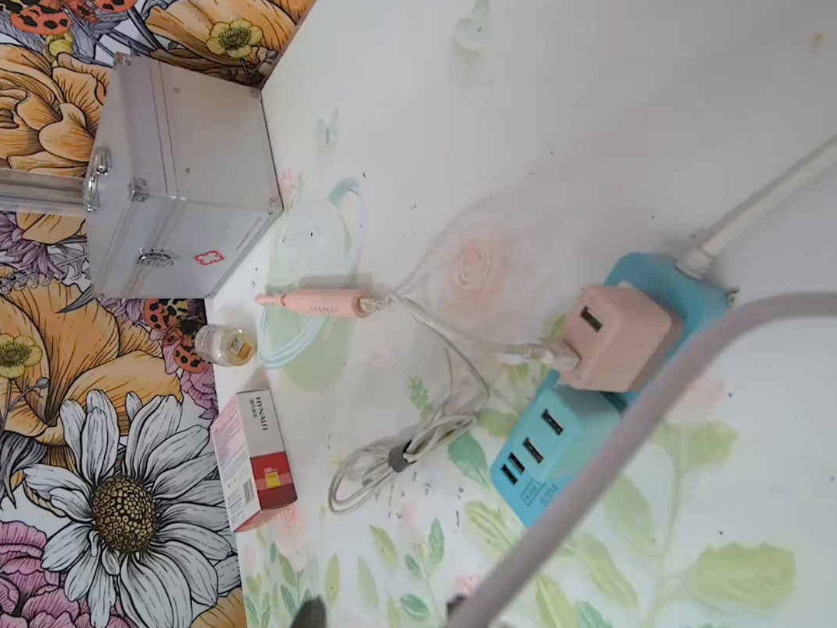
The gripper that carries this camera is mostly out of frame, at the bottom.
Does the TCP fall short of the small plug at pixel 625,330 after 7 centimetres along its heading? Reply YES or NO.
YES.

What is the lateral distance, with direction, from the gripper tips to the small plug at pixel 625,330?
9.9 centimetres to the right.

